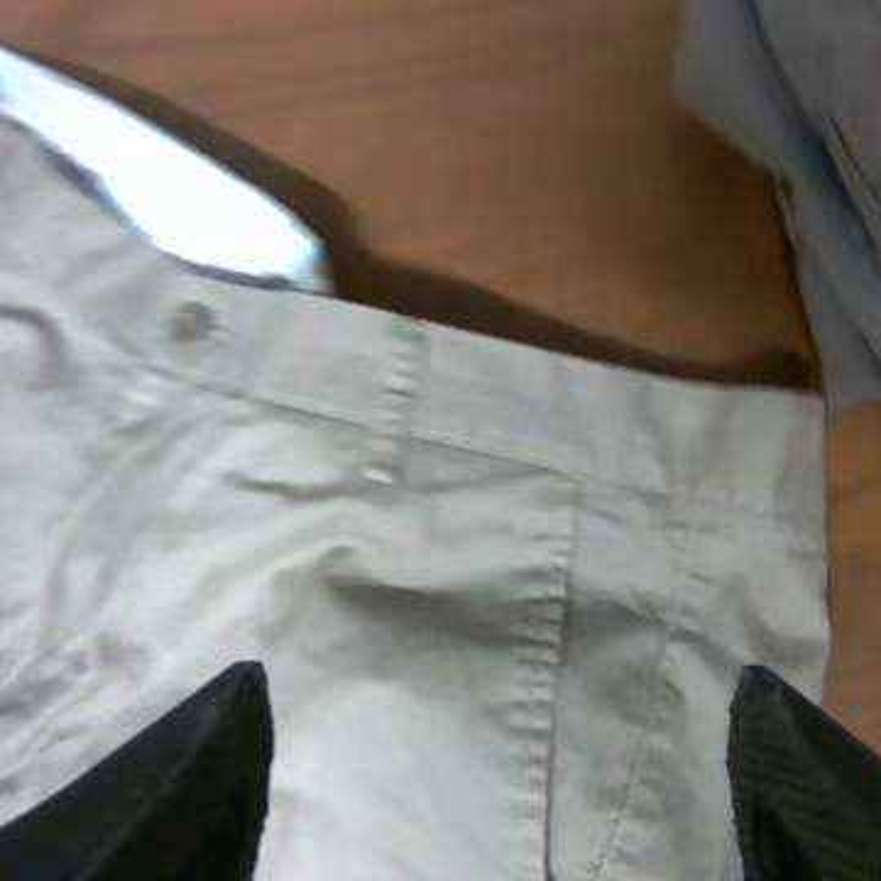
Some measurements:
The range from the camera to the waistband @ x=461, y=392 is 277 mm.
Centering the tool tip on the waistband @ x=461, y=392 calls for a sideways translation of 15 mm left.
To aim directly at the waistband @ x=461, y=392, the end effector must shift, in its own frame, down.
